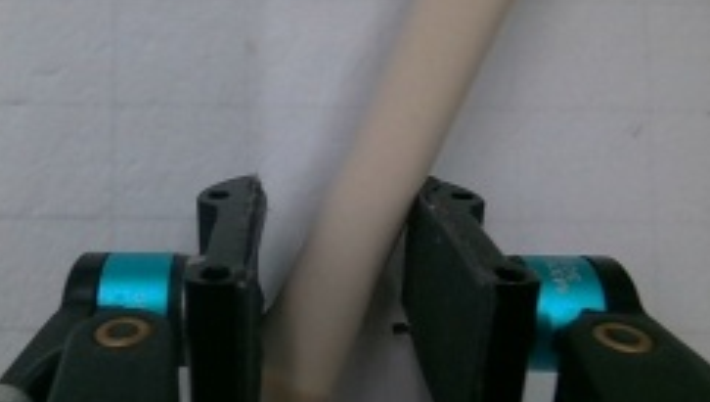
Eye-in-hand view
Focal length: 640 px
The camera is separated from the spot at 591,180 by 12.0 cm.
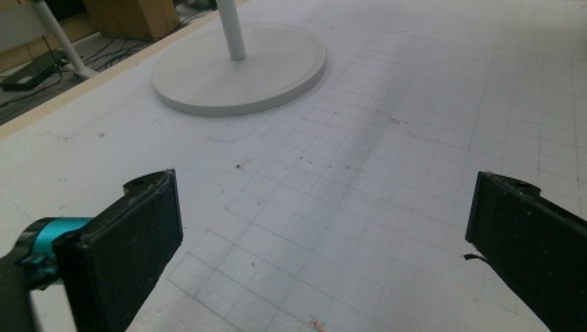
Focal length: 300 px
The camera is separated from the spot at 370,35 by 41.7 cm.
